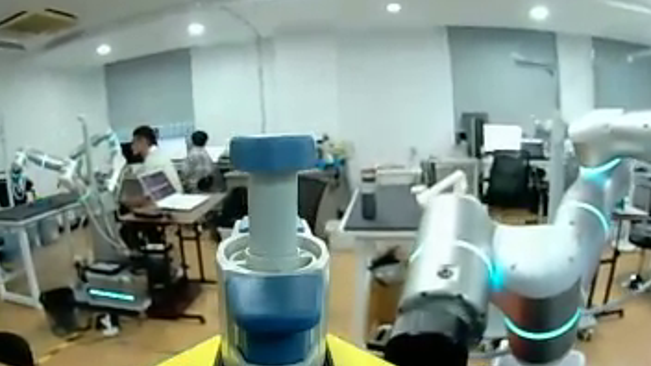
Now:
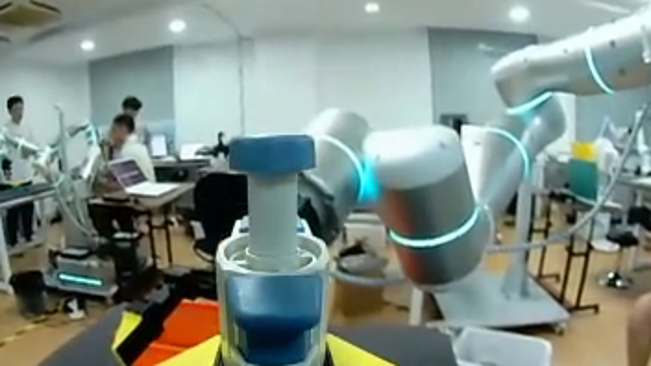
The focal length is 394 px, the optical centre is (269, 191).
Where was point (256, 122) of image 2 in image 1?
[277, 123]
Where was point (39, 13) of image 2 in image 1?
[55, 20]
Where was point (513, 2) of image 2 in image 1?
[533, 2]
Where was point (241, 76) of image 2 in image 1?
[261, 77]
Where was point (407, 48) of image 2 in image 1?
[428, 47]
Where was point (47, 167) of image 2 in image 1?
[73, 182]
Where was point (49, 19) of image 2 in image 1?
[64, 25]
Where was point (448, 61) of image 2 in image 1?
[468, 59]
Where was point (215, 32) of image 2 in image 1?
[234, 34]
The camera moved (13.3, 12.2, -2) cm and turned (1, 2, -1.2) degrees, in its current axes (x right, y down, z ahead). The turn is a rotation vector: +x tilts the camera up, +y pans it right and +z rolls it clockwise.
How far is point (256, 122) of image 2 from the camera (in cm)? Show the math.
Same point in image 1: (277, 123)
Lens distortion: small
With the camera's turn undone = (277, 123) rotated by (-1, -2, 1.2) degrees = (265, 130)
Shift in x = 265 - 256 = 9 px, too small to triangulate
Estimated depth ≈ 535.2 cm
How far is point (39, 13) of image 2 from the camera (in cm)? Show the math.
Same point in image 1: (55, 20)
Lens distortion: too large to triangulate
Estimated depth ≈ 338.3 cm
